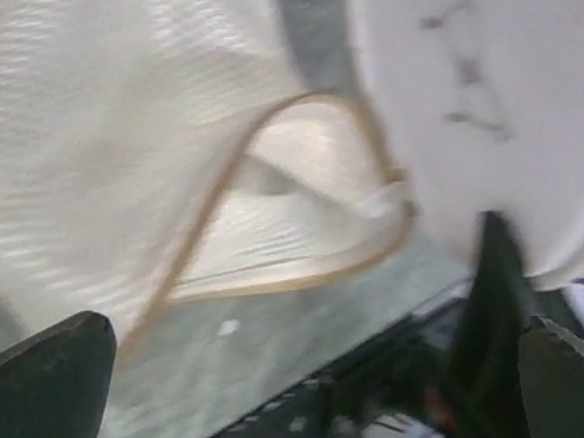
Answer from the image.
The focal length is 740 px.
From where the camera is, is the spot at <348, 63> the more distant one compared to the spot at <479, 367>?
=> yes
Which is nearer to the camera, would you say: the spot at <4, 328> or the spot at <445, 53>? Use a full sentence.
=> Comparing the spot at <4, 328> with the spot at <445, 53>, the nearer to the camera is the spot at <445, 53>.
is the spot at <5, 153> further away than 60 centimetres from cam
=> no
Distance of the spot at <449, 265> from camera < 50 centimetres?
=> no
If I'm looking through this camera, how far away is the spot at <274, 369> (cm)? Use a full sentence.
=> The spot at <274, 369> is at a depth of 47.5 centimetres.
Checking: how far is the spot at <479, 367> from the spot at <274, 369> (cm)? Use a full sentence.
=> Taking depth into account, the spot at <479, 367> and the spot at <274, 369> are 20.9 centimetres apart.
